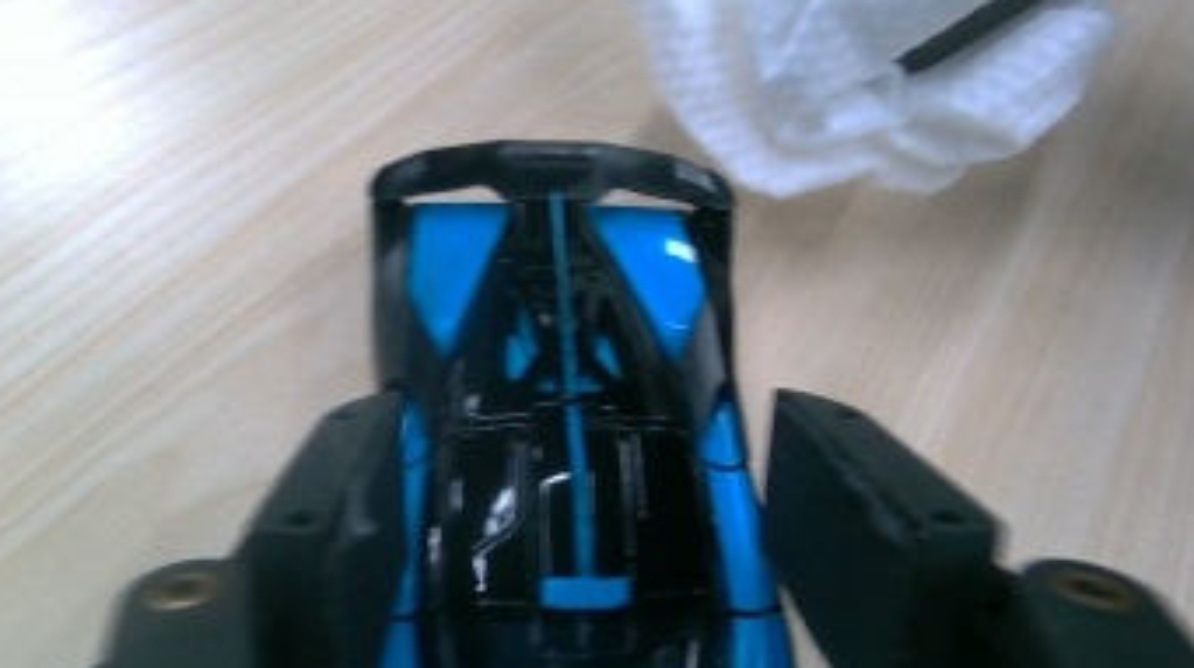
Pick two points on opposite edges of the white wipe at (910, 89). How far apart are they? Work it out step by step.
Real size: about 7.7 cm
Edge pixels: (663, 89), (1083, 89)
Size in the image = 1083 - 663 = 420 px
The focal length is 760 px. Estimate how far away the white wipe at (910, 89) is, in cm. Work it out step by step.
Depth = focal length * real size / size in the image = 760 * 7.7 / 420 = 13.9 cm
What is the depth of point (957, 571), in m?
0.061
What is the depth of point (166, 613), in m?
0.060
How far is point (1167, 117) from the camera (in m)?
0.220
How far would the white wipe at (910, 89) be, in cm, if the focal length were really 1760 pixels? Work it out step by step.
Depth = focal length * real size / size in the image = 1760 * 7.7 / 420 = 32.3 cm
